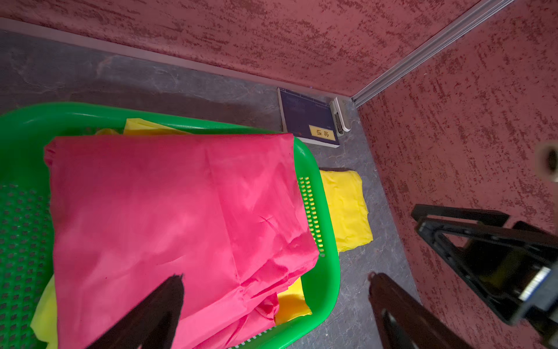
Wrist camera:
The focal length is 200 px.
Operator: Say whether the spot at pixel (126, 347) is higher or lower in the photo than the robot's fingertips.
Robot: lower
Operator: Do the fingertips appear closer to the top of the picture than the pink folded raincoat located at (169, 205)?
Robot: no
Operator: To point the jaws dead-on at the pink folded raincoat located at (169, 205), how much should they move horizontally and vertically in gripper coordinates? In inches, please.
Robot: 4.1 inches left, 1.0 inches down
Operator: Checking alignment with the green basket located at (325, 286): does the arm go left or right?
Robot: right
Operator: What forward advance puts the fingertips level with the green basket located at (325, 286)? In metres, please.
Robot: 0.132 metres
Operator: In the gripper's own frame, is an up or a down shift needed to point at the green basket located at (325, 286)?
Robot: down
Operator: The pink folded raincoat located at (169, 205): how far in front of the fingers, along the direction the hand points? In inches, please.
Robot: 3.7 inches
